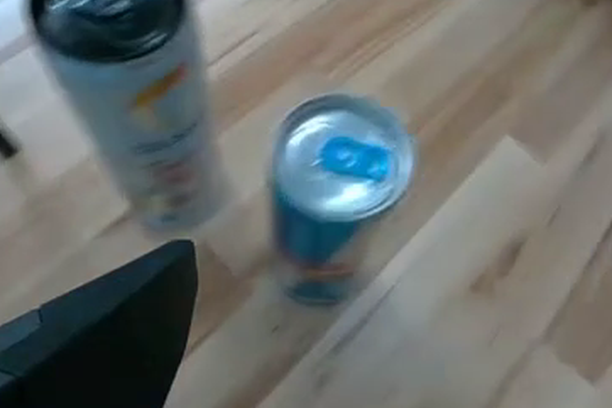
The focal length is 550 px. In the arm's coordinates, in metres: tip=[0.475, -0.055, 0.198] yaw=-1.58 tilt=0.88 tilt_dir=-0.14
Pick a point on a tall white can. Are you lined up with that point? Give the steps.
Tall white can: at (125, 83)
Going straight down, the gripper lands at: (318, 400)
Error right in the image ≈ -0.082 m
Error up in the image ≈ 0.082 m
Image right, in the arm's axes = (cos(yaw), sin(yaw)) = (cos(-1.58), sin(-1.58)) = (-0.009, -1.000)
Image up, in the arm's axes = (-sin(yaw), cos(yaw)) = (1.000, -0.009)
Move = error right * image right + error up * image up = -0.082 * (-0.009, -1.000) + 0.082 * (1.000, -0.009) = (0.083, 0.081) m
Goal = tip + move = (0.475, -0.055) + (0.083, 0.081) = (0.558, 0.026) m
Length of the move = sqrt(0.083^2 + 0.081^2) = 0.116 m
Lined up (within 0.02 m)? 0.116 >= 0.02, so no
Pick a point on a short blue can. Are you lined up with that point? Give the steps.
Short blue can: at (338, 202)
Going straight down, the gripper lands at: (318, 400)
Error right in the image ≈ -0.005 m (measured in the arm's xy plane; from this camera angle, the point appears right of the landing spot)
Error up in the image ≈ 0.050 m
Image right, in the arm's axes = (cos(yaw), sin(yaw)) = (cos(-1.58), sin(-1.58)) = (-0.009, -1.000)
Image up, in the arm's axes = (-sin(yaw), cos(yaw)) = (1.000, -0.009)
Move = error right * image right + error up * image up = -0.005 * (-0.009, -1.000) + 0.050 * (1.000, -0.009) = (0.050, 0.005) m
Goal = tip + move = (0.475, -0.055) + (0.050, 0.005) = (0.525, -0.050) m
Length of the move = sqrt(0.050^2 + 0.005^2) = 0.050 m
Lined up (within 0.02 m)? 0.050 >= 0.02, so no
